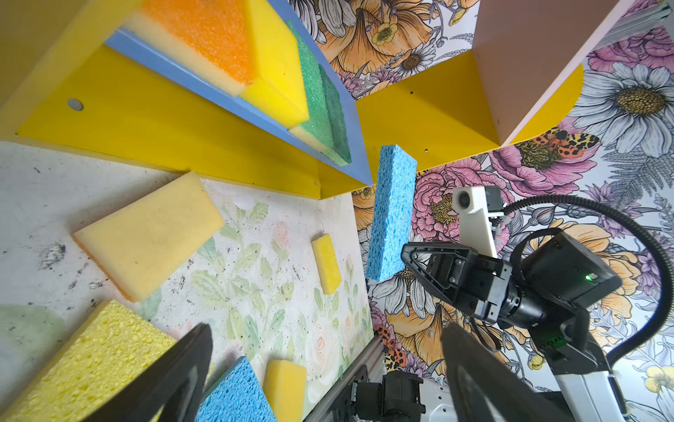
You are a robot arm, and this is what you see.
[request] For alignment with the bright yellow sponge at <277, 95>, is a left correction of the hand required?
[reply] Yes
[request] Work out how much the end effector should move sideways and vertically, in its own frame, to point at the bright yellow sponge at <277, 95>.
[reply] Left 37 mm, up 75 mm
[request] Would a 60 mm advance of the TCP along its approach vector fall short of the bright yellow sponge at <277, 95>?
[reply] Yes
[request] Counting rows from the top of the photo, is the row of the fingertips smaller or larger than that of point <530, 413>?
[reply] Smaller
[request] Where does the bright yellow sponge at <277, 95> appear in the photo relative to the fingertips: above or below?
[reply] Above
